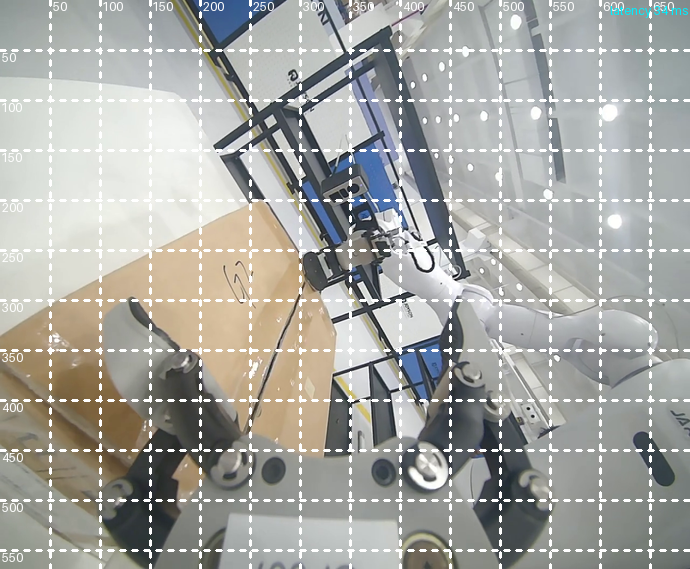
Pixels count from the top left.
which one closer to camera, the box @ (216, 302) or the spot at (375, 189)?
Between the box @ (216, 302) and the spot at (375, 189), the one closer to the camera is the box @ (216, 302).

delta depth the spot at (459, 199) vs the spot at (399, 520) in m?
The difference in camera distance, the spot at (459, 199) minus the spot at (399, 520), is 5.98 m.

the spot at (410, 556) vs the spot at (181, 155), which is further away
Seen from the camera, of the spot at (410, 556) and the spot at (181, 155) the further one is the spot at (181, 155).

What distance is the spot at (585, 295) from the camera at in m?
From the look of it, the spot at (585, 295) is 4.49 m from the camera.

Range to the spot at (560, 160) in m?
The spot at (560, 160) appears at a camera distance of 4.30 m.

